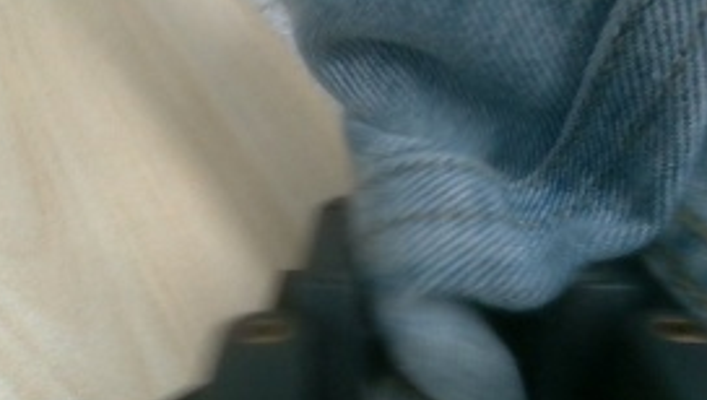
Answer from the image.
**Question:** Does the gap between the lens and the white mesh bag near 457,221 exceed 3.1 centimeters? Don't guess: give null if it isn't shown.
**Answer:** null

